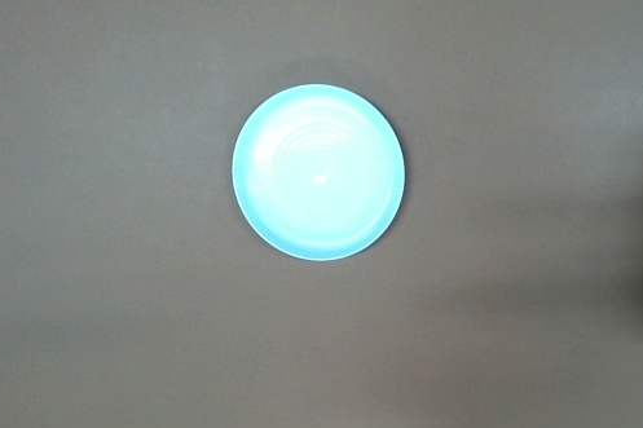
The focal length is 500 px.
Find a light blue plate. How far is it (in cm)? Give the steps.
Location: (317, 157)
Endpoints: (255, 110), (380, 234)
Span in pixels = √((380 − 255)² + (234 − 110)²) = 176 px
Physical span ≈ 18.5 cm
Distance = focal length × physical span ÷ span in pixels = 500 × 18.5 ÷ 176 = 52.6 cm
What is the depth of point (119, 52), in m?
0.529
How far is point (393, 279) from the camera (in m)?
0.579
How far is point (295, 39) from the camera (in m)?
0.522
